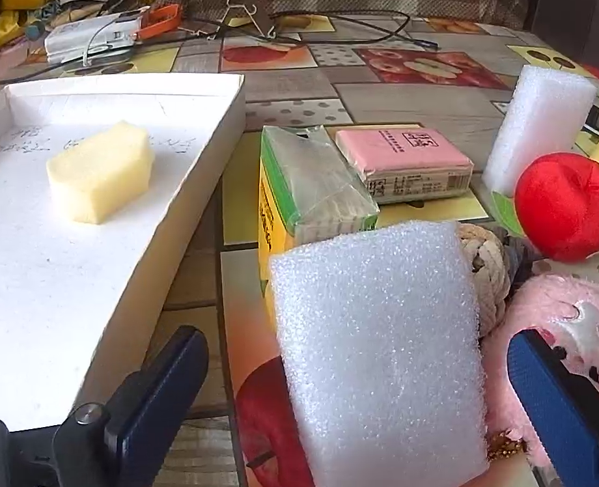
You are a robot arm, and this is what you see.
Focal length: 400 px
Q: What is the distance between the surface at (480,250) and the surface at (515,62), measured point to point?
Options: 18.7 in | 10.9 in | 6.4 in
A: 18.7 in
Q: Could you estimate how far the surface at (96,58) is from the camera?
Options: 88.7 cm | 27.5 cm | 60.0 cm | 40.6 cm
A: 40.6 cm
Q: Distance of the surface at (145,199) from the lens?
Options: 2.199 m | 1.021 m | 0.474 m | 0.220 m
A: 0.220 m
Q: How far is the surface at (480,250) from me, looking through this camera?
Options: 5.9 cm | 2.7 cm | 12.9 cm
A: 12.9 cm
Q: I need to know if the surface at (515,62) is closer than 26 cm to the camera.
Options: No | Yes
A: No
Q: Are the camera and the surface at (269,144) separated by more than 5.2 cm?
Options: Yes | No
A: Yes
